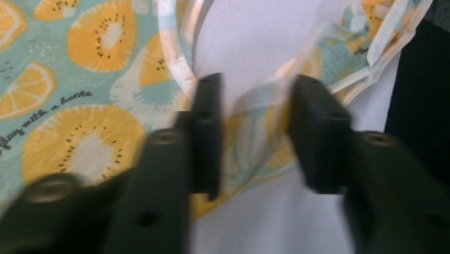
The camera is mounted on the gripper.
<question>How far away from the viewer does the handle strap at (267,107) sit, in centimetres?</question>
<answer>Approximately 11.8 cm.</answer>
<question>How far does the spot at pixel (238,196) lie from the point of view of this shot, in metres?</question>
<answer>Maybe 0.139 m.</answer>
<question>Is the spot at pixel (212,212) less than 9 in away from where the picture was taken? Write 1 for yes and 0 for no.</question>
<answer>1</answer>
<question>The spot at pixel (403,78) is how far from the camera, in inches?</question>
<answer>Approximately 6.4 in.</answer>
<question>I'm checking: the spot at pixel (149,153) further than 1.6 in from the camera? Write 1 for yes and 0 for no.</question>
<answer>1</answer>
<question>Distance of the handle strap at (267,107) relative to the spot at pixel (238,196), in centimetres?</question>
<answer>roughly 4.9 cm</answer>
